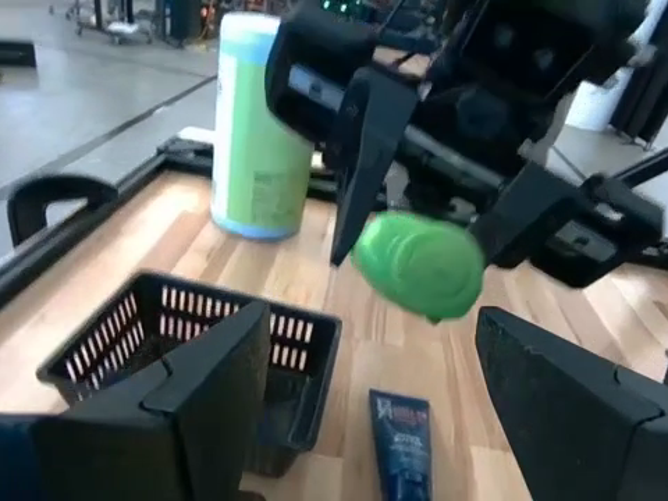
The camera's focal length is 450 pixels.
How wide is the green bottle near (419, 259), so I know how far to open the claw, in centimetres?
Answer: About 2.3 cm across.
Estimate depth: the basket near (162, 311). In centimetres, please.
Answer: Looks like 33.8 cm.
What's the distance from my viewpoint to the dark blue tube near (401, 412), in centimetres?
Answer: Roughly 31.8 cm from the viewpoint.
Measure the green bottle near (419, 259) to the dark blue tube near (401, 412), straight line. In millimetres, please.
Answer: Best guess: 236 mm.
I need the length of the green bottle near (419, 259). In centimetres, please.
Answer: I make the green bottle near (419, 259) about 3.5 cm.
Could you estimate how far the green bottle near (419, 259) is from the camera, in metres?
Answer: Around 0.112 m.
